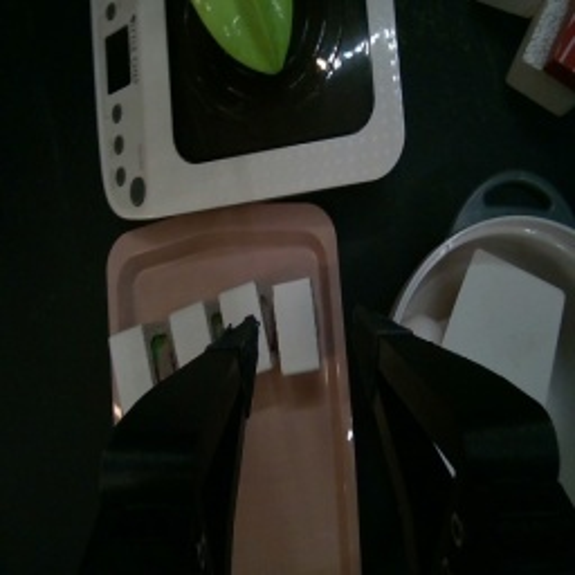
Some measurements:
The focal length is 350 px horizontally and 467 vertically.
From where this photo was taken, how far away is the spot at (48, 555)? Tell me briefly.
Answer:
The spot at (48, 555) is at a depth of 24 centimetres.
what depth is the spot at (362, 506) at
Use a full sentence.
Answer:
The estimated depth of the spot at (362, 506) from the camera is 22 centimetres.
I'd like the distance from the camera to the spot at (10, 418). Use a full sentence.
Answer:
Looking through the camera, the spot at (10, 418) is about 25 centimetres away.
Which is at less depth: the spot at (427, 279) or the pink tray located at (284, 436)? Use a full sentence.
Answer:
The spot at (427, 279) and the pink tray located at (284, 436) differ in depth, and the closer of them is the spot at (427, 279).
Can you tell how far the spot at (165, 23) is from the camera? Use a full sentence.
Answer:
In camera coordinates, the spot at (165, 23) has a depth of 22 centimetres.
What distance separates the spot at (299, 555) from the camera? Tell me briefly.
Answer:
The camera depth at the spot at (299, 555) is 22 centimetres.
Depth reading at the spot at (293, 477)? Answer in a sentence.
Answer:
The distance between the camera and the spot at (293, 477) comes out to 23 centimetres.
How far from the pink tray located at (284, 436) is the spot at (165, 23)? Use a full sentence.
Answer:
Taking depth into account, the spot at (165, 23) and the pink tray located at (284, 436) are 21 centimetres apart.
